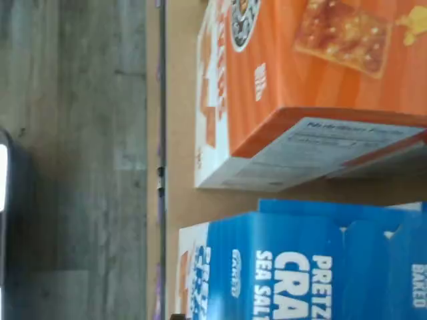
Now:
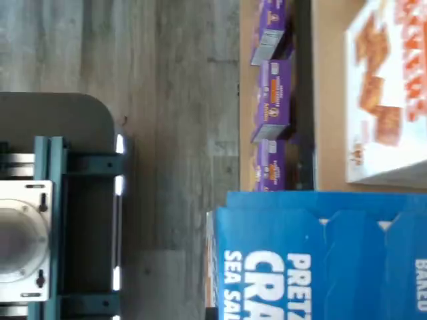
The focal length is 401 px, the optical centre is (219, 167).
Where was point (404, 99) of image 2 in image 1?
[216, 98]
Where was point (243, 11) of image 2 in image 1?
[150, 24]
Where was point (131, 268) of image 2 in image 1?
[26, 290]
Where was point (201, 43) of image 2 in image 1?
[108, 54]
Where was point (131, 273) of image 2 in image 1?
[26, 296]
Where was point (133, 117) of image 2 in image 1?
[31, 129]
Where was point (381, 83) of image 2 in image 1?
[208, 84]
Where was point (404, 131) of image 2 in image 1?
[217, 131]
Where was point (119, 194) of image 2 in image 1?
[1, 210]
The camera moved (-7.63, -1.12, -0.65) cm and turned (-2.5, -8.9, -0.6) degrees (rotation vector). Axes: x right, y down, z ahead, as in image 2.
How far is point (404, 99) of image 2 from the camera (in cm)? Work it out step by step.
Same point in image 1: (216, 98)
Lens distortion: small
Corrected for the turn = (216, 98) rotated by (2.5, 8.9, 0.6) degrees = (280, 79)
Parallax in x = 280 − 404 = -124 px
Pixels from centre = 280 − 219 = 61 px
Depth = (focal length × move right − pixels from centre × move ahead) / parallax = (401 × (-7.63) − 61 × (-0.65)) / (-124) = (-3059.63 − (-39.65)) / (-124) = -3019.98 / (-124) = 24.4 cm
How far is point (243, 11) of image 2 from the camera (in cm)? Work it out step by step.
Same point in image 1: (150, 24)
Lens distortion: small
Corrected for the turn = (150, 24) rotated by (2.5, 8.9, 0.6) degrees = (214, 6)
Parallax in x = 214 − 243 = -29 px
Pixels from centre = 214 − 219 = -5 px
Depth = (focal length × move right − pixels from centre × move ahead) / parallax = (401 × (-7.63) − (-5) × (-0.65)) / (-29) = (-3059.63 − 3.25) / (-29) = -3062.88 / (-29) = 105.6 cm
